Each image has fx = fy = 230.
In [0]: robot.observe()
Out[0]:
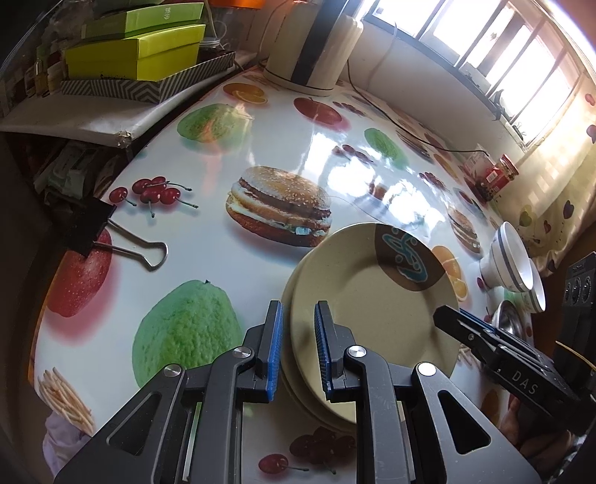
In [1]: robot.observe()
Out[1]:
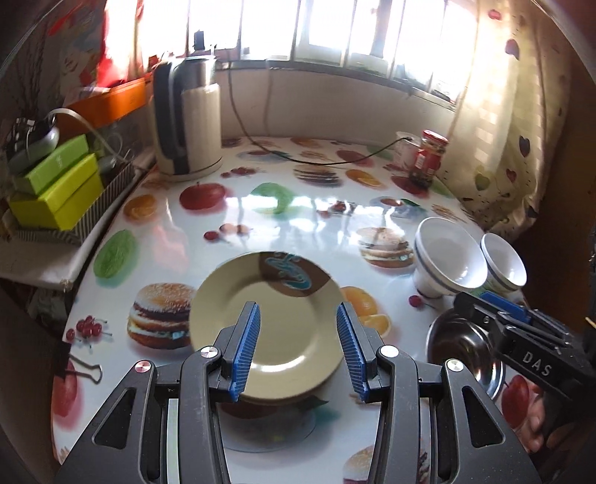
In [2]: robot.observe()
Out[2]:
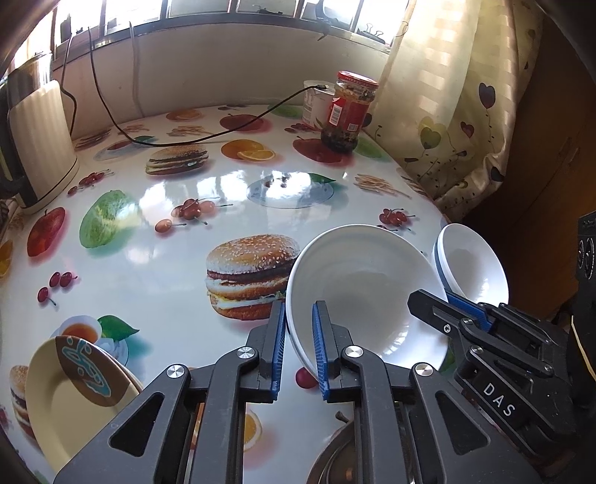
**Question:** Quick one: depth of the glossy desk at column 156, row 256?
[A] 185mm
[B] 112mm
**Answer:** [A] 185mm

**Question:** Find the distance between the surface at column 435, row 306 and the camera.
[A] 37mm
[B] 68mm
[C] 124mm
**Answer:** [C] 124mm

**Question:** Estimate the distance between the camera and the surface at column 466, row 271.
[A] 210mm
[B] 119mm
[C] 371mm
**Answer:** [A] 210mm

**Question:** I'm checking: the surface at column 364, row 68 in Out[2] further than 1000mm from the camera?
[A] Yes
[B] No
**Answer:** [B] No

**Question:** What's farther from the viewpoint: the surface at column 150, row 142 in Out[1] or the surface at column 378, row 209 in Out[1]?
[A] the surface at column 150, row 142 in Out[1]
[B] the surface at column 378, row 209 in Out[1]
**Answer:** [A] the surface at column 150, row 142 in Out[1]

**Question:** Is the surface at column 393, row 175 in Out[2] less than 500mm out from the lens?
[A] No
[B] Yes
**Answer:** [B] Yes

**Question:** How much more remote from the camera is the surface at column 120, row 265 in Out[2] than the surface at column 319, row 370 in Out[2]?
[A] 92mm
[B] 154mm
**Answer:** [A] 92mm

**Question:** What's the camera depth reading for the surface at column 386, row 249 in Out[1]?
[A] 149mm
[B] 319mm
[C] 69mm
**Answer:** [B] 319mm

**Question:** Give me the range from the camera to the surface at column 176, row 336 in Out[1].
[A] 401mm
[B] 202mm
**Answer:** [B] 202mm

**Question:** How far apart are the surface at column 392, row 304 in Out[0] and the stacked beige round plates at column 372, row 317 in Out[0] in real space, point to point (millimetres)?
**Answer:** 20mm

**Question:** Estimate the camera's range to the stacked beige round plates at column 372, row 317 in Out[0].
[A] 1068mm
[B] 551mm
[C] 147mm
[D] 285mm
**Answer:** [C] 147mm

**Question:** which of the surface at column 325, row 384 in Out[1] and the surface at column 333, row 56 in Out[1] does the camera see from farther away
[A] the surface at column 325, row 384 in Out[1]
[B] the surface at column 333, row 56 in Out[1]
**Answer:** [B] the surface at column 333, row 56 in Out[1]

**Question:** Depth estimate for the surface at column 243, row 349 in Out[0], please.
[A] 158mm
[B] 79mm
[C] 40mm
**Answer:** [B] 79mm

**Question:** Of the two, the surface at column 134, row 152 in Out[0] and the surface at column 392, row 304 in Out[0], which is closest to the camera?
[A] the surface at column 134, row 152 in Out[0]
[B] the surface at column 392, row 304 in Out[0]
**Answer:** [B] the surface at column 392, row 304 in Out[0]

